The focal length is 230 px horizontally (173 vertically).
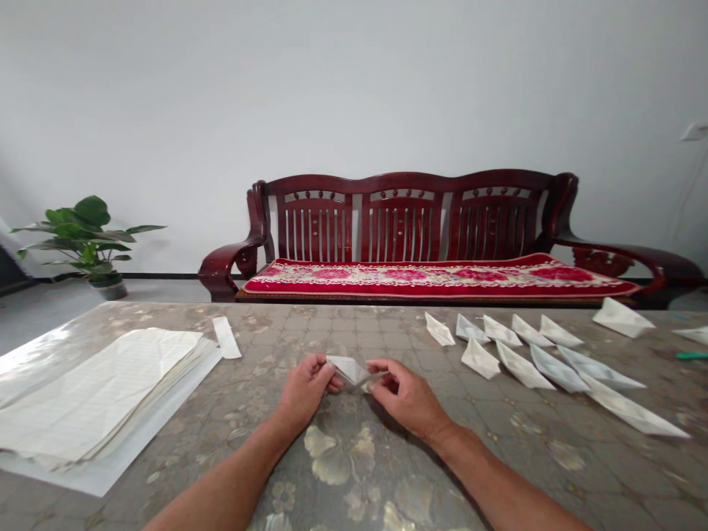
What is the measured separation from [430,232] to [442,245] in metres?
0.12

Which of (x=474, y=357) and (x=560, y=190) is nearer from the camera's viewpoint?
(x=474, y=357)

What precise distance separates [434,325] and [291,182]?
1.25 m

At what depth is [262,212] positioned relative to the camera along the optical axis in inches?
50.58

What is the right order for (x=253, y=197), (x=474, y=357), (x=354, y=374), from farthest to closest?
(x=253, y=197), (x=474, y=357), (x=354, y=374)

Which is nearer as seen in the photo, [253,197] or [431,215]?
[253,197]

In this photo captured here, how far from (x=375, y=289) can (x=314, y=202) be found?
0.75 m

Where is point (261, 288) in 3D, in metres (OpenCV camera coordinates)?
(-0.401, 0.130, 0.961)

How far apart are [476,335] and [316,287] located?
0.61 meters

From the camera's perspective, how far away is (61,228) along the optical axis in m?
1.23

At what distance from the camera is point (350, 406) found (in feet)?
1.20

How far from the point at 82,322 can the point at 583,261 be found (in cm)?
199.2

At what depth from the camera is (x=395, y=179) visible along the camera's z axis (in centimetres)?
129.8

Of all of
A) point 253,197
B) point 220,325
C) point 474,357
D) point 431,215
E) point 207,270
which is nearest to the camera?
point 474,357

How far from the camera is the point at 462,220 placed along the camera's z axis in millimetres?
1389

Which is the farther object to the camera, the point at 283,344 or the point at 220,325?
the point at 220,325

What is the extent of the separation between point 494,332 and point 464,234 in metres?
1.01

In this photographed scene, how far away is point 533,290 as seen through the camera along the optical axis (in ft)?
3.37

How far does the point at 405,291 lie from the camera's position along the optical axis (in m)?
0.96

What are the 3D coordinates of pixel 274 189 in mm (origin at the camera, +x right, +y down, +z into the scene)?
(-480, -608, 1334)

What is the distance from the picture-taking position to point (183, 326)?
1.741 ft

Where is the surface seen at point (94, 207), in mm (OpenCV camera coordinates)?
(-1561, -465, 1220)

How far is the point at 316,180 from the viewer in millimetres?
1298
